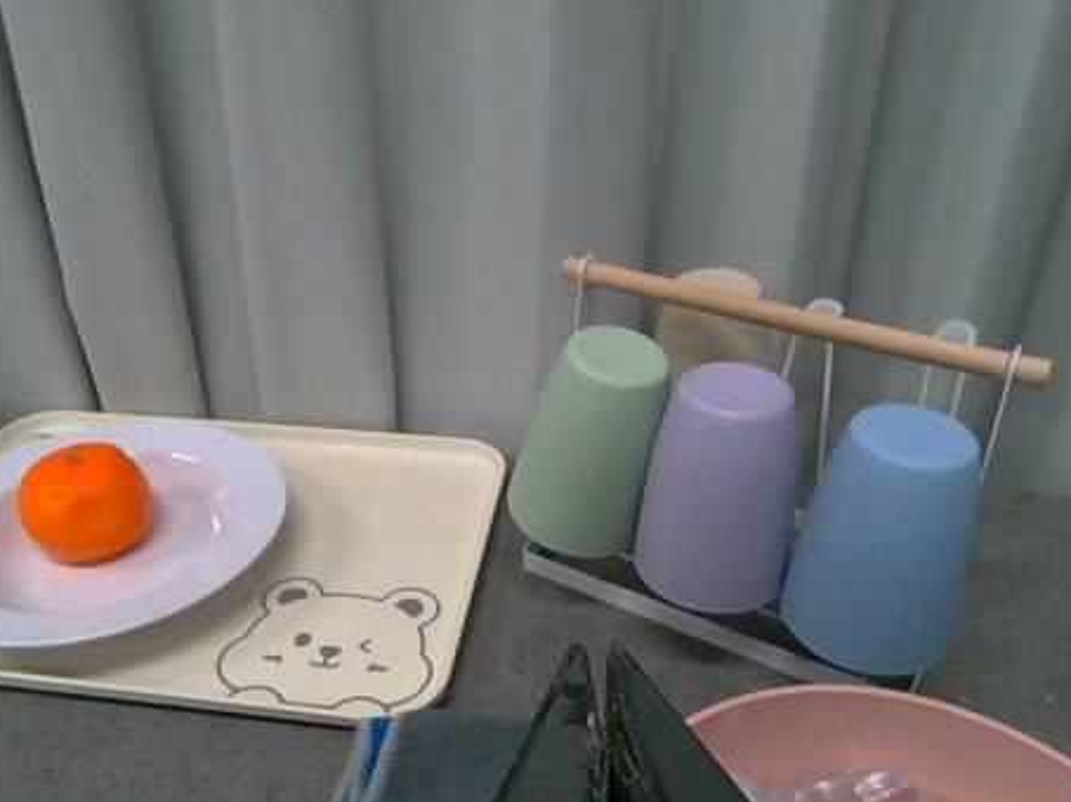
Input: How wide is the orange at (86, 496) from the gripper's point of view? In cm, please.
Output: 7.4
